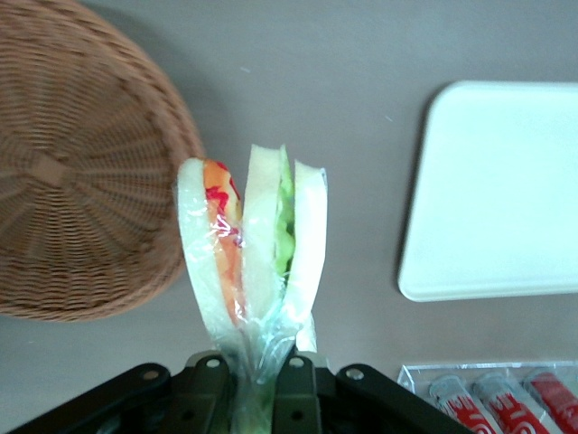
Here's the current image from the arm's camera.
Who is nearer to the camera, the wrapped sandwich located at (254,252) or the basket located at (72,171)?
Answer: the wrapped sandwich
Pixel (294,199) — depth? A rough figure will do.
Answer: 138 mm
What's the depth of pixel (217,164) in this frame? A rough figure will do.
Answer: 141 mm
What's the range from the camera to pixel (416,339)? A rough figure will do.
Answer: 499 mm
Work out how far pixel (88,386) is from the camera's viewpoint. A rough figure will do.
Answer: 464 mm
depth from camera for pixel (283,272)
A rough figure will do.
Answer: 125 mm
